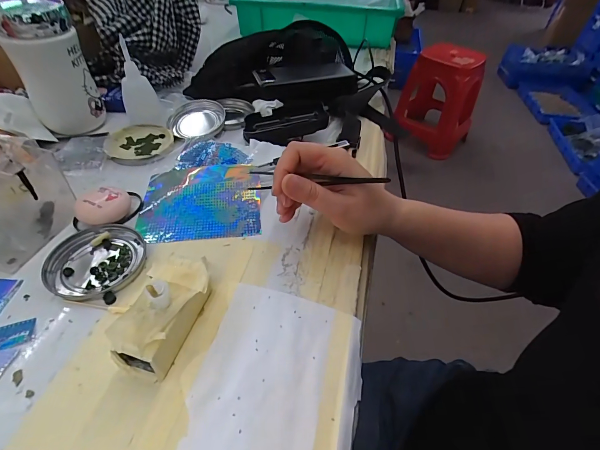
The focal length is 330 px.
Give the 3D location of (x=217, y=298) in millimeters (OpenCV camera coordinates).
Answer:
(-69, 61, 272)

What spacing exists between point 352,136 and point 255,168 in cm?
13.9

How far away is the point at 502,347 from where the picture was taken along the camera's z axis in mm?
1033

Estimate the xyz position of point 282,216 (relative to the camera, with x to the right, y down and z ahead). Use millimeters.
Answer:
(-16, -8, 309)

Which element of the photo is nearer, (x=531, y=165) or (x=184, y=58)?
(x=184, y=58)

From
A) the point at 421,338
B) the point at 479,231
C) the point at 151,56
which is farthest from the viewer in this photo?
the point at 421,338

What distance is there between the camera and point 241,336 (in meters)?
0.248

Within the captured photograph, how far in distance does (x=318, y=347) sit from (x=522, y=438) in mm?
139

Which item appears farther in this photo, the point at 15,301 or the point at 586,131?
the point at 586,131

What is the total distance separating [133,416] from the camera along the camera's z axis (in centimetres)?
20.8

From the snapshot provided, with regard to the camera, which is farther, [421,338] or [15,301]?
[421,338]

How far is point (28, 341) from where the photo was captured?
23.9 centimetres

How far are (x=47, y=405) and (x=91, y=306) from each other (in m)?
0.071

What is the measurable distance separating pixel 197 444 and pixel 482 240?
0.317 metres

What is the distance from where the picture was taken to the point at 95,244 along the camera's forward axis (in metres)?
0.301

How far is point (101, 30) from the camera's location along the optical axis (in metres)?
0.460

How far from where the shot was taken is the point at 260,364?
0.768 ft

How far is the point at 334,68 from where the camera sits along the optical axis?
1.649ft

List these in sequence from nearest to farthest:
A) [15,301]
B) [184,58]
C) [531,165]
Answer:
1. [15,301]
2. [184,58]
3. [531,165]

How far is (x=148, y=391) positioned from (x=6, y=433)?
81mm

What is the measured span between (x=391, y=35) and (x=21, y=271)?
0.740 meters

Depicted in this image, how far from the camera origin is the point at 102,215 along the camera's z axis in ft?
1.008

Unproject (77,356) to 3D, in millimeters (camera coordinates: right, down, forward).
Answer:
(-160, 95, 234)
